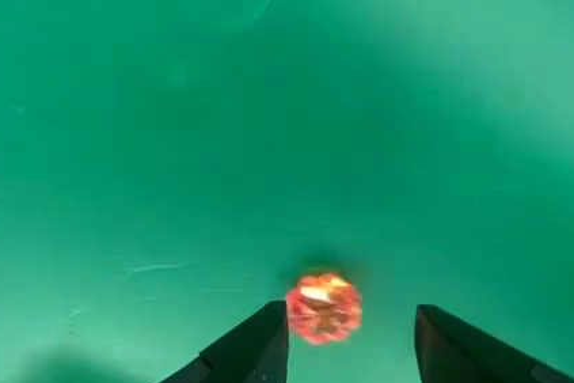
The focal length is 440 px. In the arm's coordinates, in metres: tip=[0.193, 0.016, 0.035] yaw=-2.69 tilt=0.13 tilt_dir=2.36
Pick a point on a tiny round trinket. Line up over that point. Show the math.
Tiny round trinket: pixel (324, 308)
Spot straight below the gripper: (341, 253)
Offset right in the image ≈ -0.005 m
Offset up in the image ≈ -0.018 m
Image right, in the arm's axes = (cos(yaw), sin(yaw)) = (cos(-2.69), sin(-2.69)) = (-0.900, -0.436)
Image up, in the arm's axes = (-sin(yaw), cos(yaw)) = (0.436, -0.900)
Move = offset right × image right + offset up × image up = -0.005 × (-0.900, -0.436) + (-0.018) × (0.436, -0.900) = (-0.003, 0.018) m
Goal = tip + move = (0.193, 0.016) + (-0.003, 0.018) = (0.190, 0.034) m
Length of the move = √((-0.003)² + 0.018²) = 0.018 m
Lined up before the move (within 0.02 m)? 0.018 < 0.02, so yes
